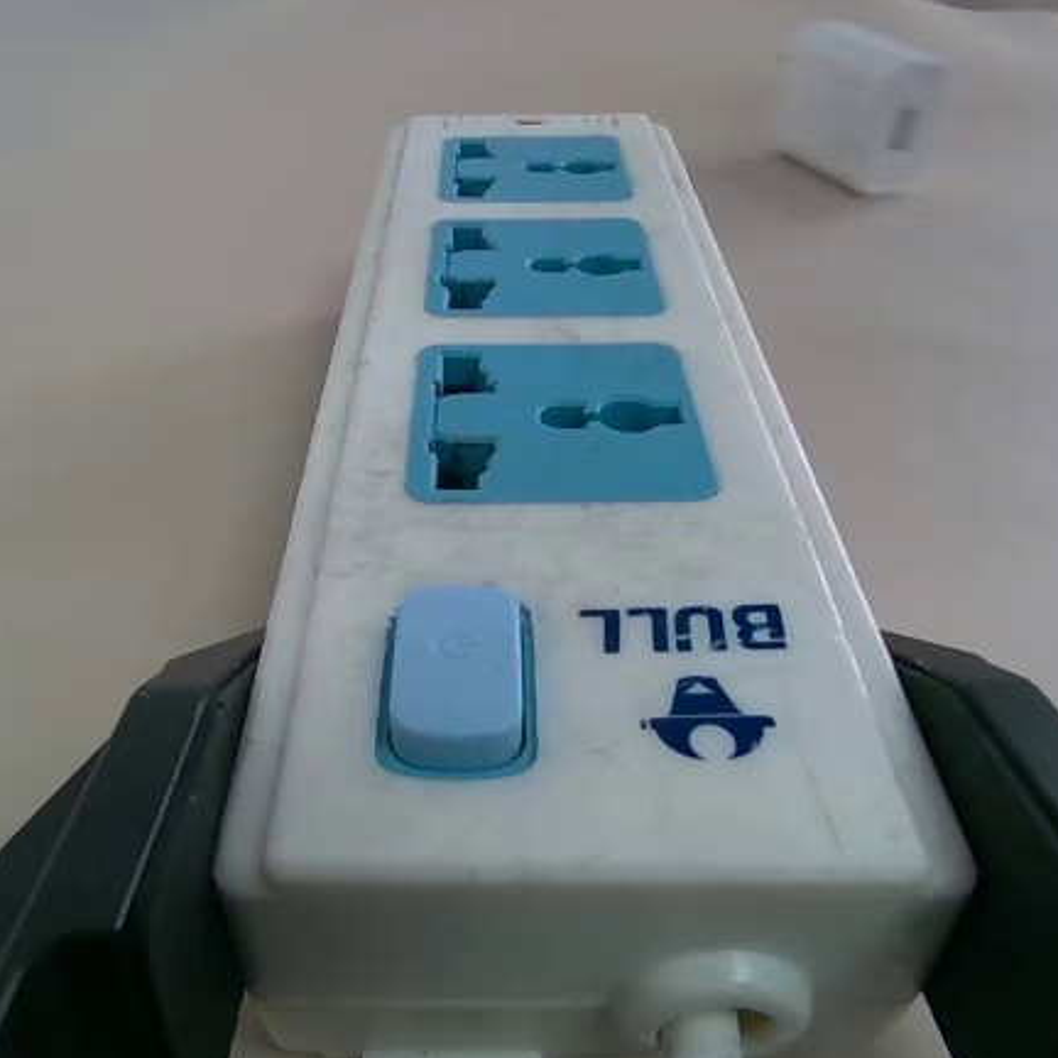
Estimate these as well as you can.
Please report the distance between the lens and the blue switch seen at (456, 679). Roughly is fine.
Close to 3 in.
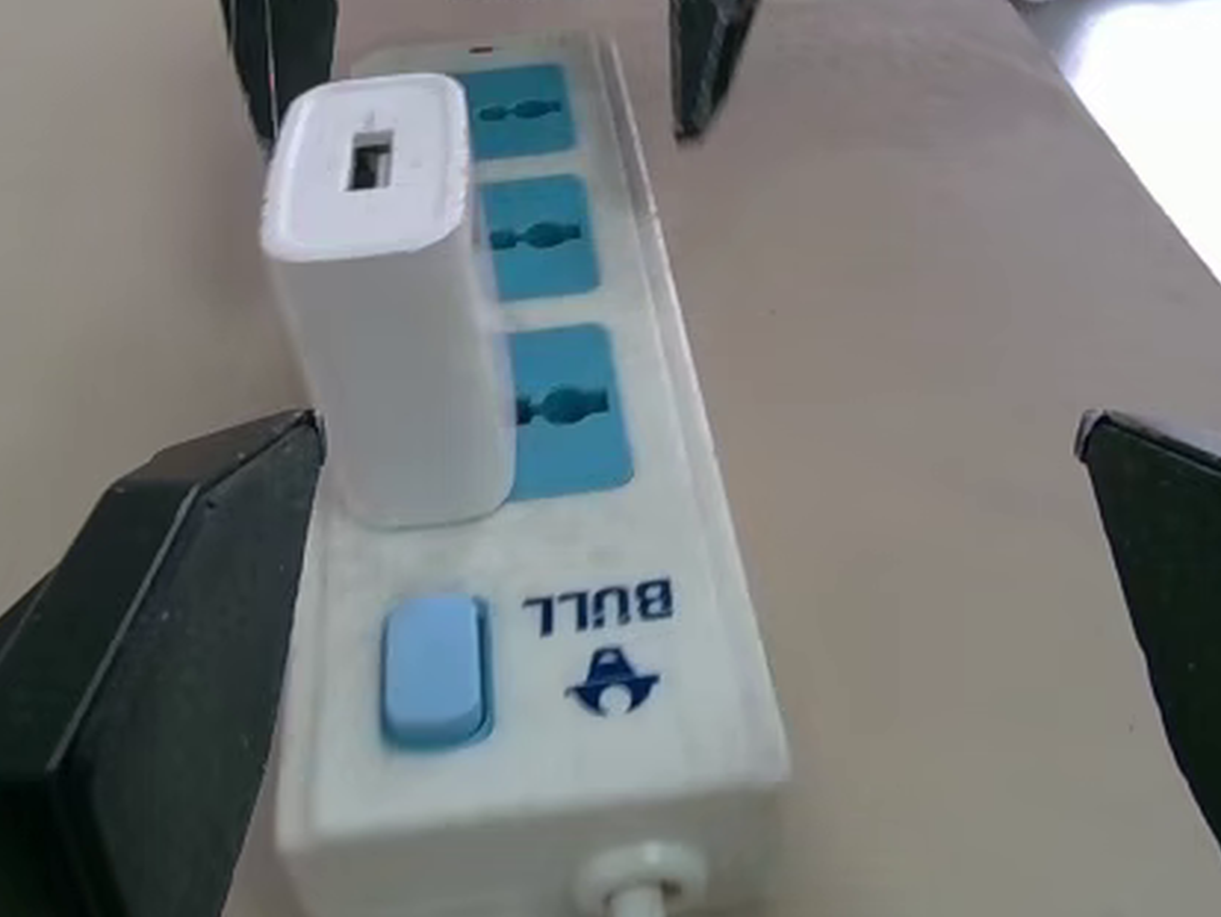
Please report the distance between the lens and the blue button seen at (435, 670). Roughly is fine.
Close to 5 in.
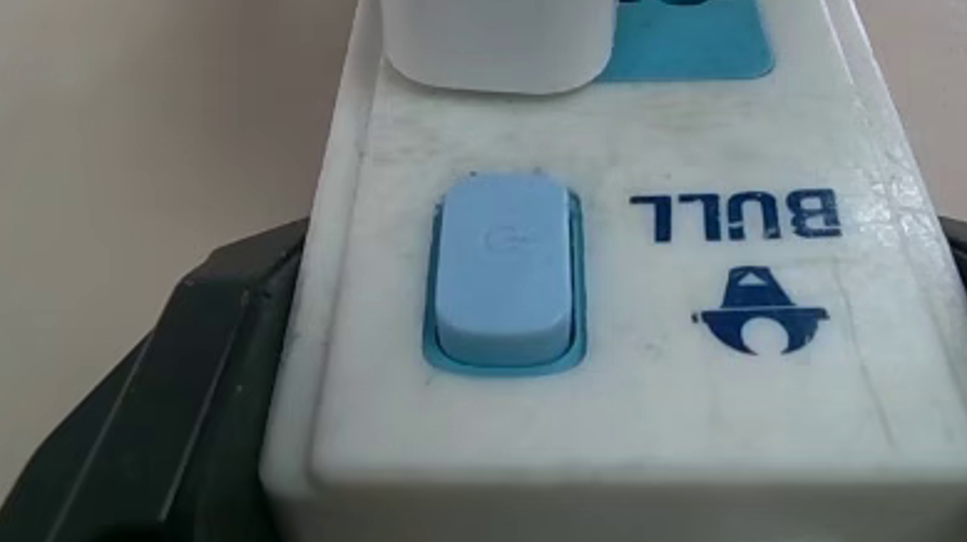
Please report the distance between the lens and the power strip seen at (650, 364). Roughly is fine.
Close to 3 in.
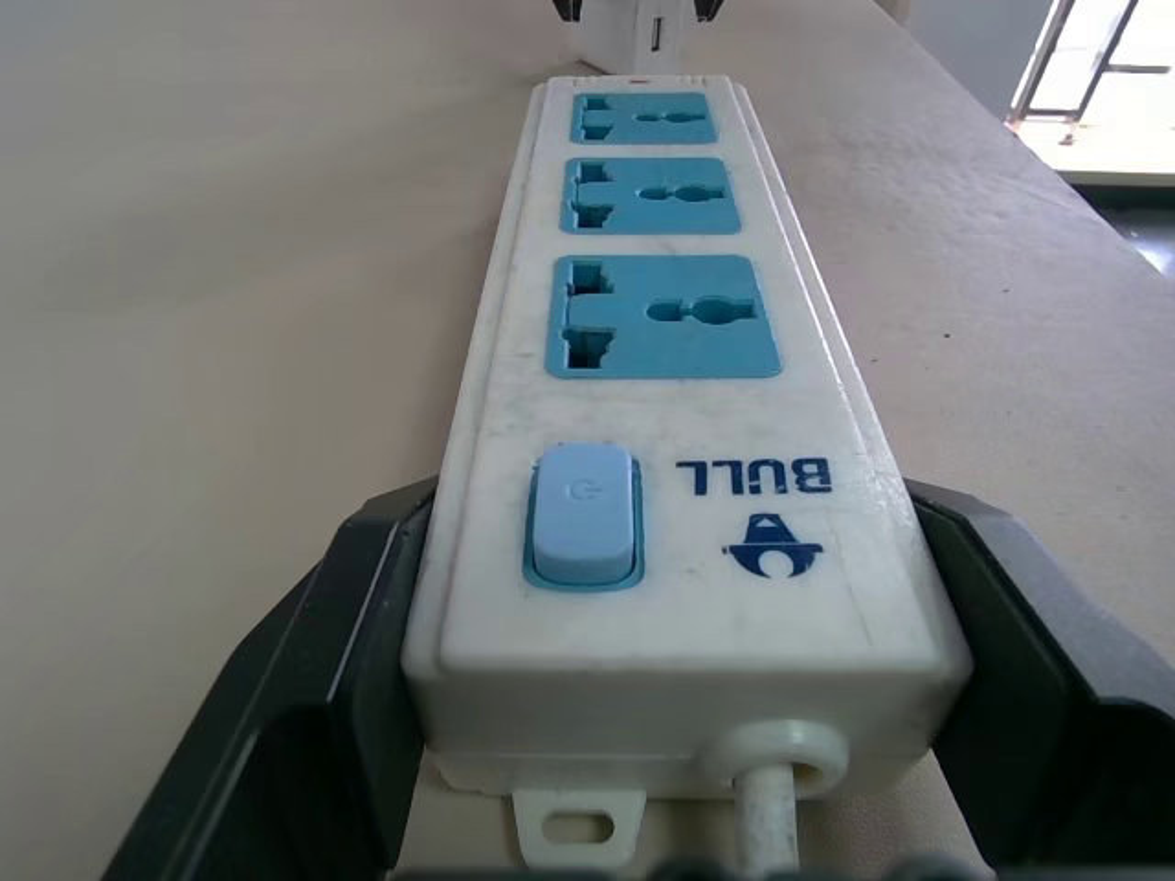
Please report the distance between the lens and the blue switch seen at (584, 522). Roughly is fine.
Close to 3 in.
